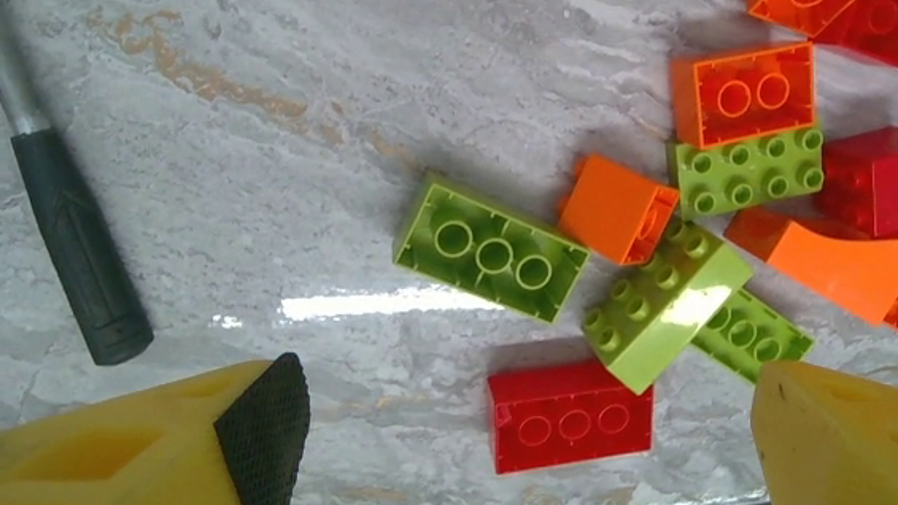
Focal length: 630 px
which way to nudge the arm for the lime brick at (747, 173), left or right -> Right
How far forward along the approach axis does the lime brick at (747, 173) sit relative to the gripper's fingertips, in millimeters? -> 153 millimeters
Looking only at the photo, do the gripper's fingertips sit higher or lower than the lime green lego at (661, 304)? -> Lower
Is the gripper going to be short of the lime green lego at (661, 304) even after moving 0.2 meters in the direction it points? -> No
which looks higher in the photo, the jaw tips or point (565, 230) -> Point (565, 230)
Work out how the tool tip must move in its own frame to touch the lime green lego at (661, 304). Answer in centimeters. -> Right 5.1 centimeters, down 7.3 centimeters, forward 11.5 centimeters
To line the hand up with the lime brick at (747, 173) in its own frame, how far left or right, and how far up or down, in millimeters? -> Right 89 millimeters, down 39 millimeters
